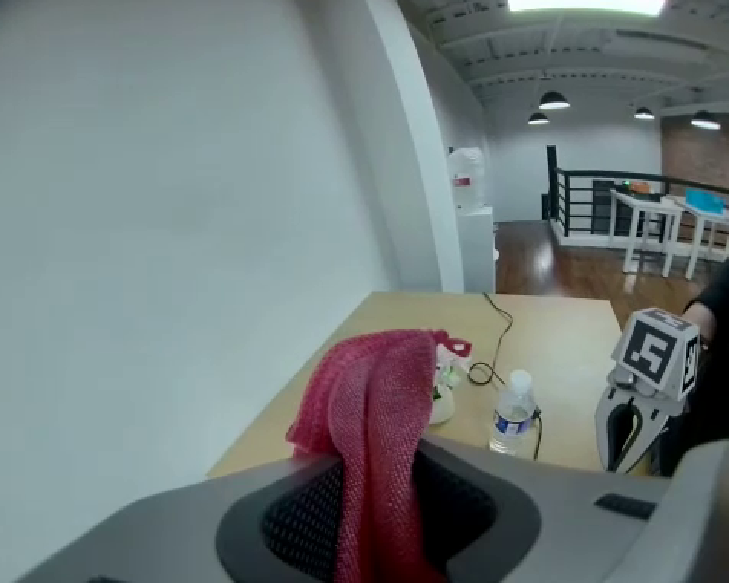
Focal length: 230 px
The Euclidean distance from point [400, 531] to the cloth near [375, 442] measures 4.0 centimeters.
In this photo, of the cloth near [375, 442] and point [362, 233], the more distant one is point [362, 233].
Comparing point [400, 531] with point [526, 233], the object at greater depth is point [526, 233].
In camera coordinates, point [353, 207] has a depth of 105.0 centimeters.
